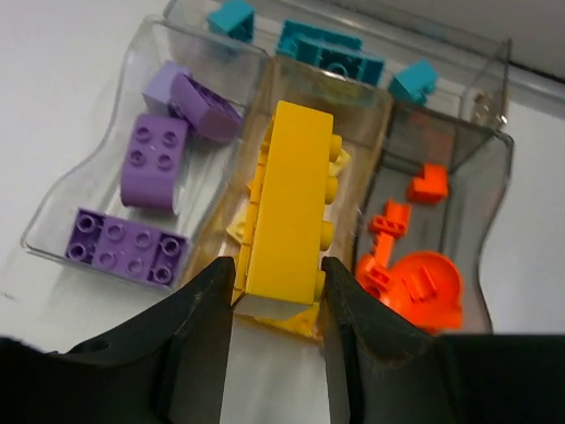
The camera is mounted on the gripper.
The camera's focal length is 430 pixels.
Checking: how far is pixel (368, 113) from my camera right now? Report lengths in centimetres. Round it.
Estimated at 28 cm.
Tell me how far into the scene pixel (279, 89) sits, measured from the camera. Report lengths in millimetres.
I'd say 283 mm.
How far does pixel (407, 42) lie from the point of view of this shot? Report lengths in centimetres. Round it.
Approximately 38 cm.
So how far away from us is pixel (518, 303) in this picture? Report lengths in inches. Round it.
Estimated at 11 in.
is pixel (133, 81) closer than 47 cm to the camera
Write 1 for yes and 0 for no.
1
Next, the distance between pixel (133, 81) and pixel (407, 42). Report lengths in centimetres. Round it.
approx 24 cm
